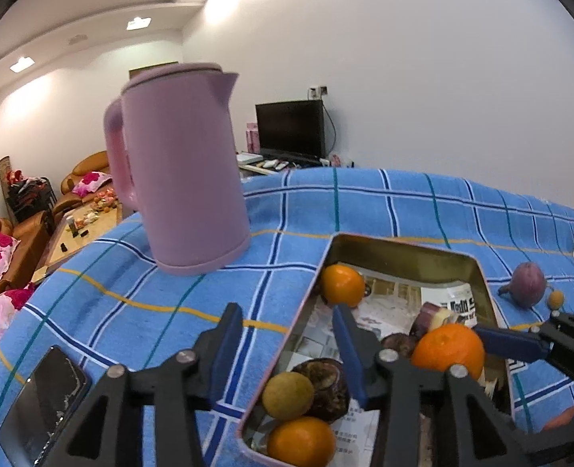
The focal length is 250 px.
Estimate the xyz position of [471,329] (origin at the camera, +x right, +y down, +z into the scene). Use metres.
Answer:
(0.116, 0.058, 0.112)

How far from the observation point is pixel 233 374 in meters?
0.155

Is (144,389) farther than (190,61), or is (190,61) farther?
(190,61)

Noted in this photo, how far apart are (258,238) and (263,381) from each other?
23.2 cm

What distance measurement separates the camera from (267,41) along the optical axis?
1.771 meters

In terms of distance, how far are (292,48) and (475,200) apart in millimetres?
2001

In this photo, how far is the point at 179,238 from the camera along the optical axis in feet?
0.818

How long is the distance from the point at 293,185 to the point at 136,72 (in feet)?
14.413

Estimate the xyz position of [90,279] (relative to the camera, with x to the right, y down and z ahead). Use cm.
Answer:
(-23.9, 5.2, 22.2)

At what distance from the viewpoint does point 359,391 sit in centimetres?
6.7

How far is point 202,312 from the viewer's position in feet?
0.683

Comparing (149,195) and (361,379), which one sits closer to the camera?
(361,379)

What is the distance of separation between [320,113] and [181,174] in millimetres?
1601

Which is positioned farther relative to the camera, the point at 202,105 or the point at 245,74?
the point at 245,74

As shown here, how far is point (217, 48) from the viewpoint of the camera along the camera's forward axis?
2362 mm

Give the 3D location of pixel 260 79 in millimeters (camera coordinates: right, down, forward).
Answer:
(-258, -1515, 2053)

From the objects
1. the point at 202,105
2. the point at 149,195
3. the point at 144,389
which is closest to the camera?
the point at 144,389

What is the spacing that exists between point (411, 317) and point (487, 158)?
1310mm

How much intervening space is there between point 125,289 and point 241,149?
8.975 feet

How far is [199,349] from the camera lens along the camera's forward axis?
82 mm

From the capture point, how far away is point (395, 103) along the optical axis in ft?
4.087

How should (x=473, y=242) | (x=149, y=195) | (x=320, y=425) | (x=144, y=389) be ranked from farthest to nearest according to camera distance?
1. (x=473, y=242)
2. (x=149, y=195)
3. (x=320, y=425)
4. (x=144, y=389)

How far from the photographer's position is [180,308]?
0.697 feet
